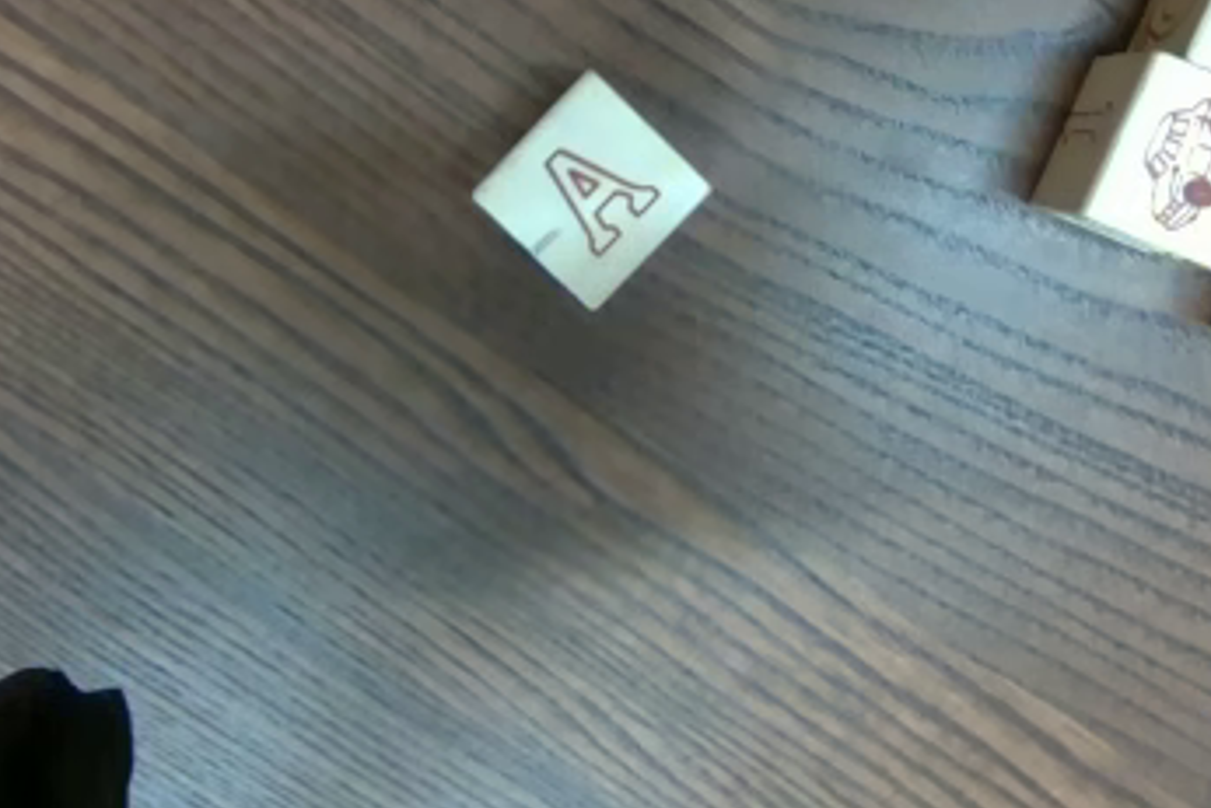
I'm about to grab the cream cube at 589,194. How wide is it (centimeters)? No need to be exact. 3 centimeters, roughly.
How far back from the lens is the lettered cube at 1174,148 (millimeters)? Maybe 192 millimeters.
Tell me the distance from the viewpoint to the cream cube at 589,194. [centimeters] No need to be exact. Approximately 19 centimeters.
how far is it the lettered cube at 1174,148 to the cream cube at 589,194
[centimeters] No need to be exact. 10 centimeters or so.
